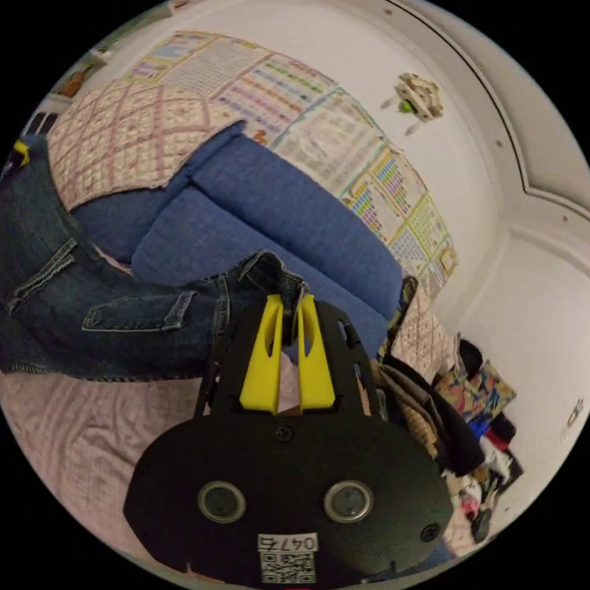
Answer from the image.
- Give the depth of the spot at pixel (403, 401) relative to the camera. Answer in cm. A rough figure will do. Leave out the unit.
= 34
- The spot at pixel (452, 309) is how far from the camera in cm? A rough figure will do. Leave out the unit.
= 210
- Tell me the distance from the camera to the spot at pixel (402, 209). Answer in cm. A rough figure will do. Leave out the unit.
= 127
- Pick the farther one: the spot at pixel (405, 214) or the spot at pixel (316, 251).
= spot at pixel (405, 214)
